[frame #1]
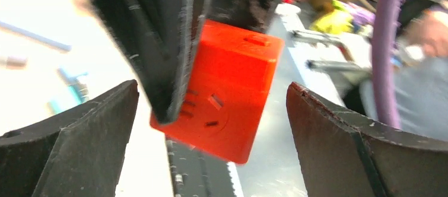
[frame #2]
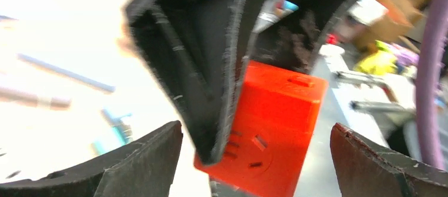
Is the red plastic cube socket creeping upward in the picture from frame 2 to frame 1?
yes
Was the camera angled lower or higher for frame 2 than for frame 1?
higher
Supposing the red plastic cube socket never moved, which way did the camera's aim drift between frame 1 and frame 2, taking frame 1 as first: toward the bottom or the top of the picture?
the top
